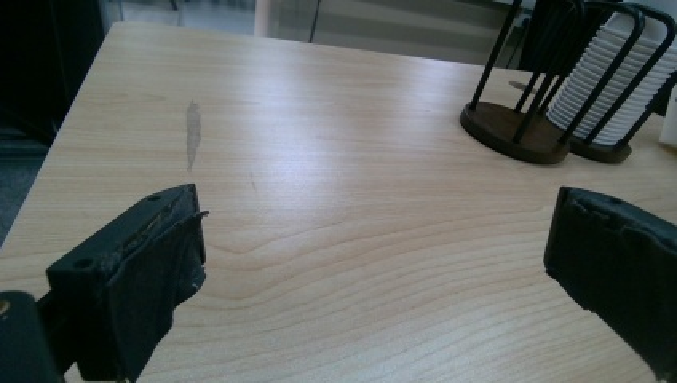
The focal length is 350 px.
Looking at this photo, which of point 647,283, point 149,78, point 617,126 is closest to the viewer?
point 647,283

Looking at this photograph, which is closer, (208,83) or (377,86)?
(208,83)

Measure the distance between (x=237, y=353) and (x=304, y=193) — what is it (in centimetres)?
10.3

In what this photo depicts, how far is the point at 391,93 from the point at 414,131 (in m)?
0.087

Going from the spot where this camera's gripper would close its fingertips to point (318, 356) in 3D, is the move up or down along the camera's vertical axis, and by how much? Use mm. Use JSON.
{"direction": "down", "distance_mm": 62}

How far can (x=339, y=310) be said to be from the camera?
0.499ft

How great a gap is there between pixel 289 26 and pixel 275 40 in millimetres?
1140

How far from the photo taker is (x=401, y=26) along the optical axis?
1631 mm

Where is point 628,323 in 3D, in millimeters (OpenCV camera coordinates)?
(59, 27, 70)

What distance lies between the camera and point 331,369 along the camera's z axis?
131mm

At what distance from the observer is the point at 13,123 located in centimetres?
99.1

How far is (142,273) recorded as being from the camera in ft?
0.210

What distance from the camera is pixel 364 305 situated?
0.157 meters

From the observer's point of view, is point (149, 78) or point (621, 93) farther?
point (621, 93)

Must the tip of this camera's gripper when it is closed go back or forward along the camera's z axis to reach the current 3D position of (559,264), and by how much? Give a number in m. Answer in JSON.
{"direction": "back", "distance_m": 0.026}

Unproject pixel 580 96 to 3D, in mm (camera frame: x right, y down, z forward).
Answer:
(249, -98, 354)

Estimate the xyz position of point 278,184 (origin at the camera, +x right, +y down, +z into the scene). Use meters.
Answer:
(-0.037, -0.005, 0.213)

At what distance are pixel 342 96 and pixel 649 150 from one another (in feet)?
1.277

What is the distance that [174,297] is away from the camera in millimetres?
76

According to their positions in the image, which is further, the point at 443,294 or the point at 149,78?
the point at 149,78

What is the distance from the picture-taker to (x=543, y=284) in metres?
0.192

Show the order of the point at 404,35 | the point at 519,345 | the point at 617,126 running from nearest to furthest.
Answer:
the point at 519,345, the point at 617,126, the point at 404,35

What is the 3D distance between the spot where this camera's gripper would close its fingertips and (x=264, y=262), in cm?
7.6

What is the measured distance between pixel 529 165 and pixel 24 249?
351 mm

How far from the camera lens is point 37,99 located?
1.002m

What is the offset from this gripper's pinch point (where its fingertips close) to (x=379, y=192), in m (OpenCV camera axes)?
(0.017, -0.002, 0.117)

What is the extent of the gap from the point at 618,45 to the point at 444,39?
1.584 meters
